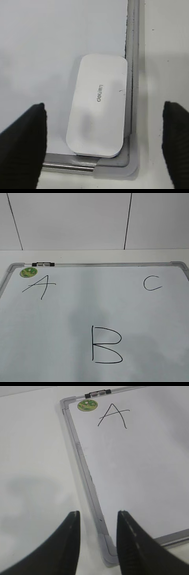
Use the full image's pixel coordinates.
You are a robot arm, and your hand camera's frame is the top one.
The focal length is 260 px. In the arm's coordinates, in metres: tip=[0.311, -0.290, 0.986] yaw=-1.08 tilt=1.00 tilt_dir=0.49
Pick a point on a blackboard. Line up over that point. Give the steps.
Blackboard: at (16, 28)
Where the gripper would land: (101, 184)
Gap right in the image ≈ -0.132 m
Gap up in the image ≈ 0.233 m
Image right, in the arm's axes = (cos(yaw), sin(yaw)) = (cos(-1.08), sin(-1.08)) = (0.471, -0.882)
Image up, in the arm's axes = (-sin(yaw), cos(yaw)) = (0.882, 0.471)
Move = gap right × image right + gap up × image up = -0.132 × (0.471, -0.882) + 0.233 × (0.882, 0.471) = (0.143, 0.226) m
New position = tip + move = (0.311, -0.290) + (0.143, 0.226) = (0.454, -0.064) m
Length of the move = √(0.143² + 0.226²) = 0.267 m
Lined up to begin with (within 0.02 m)? 0.267 ≥ 0.02, so no
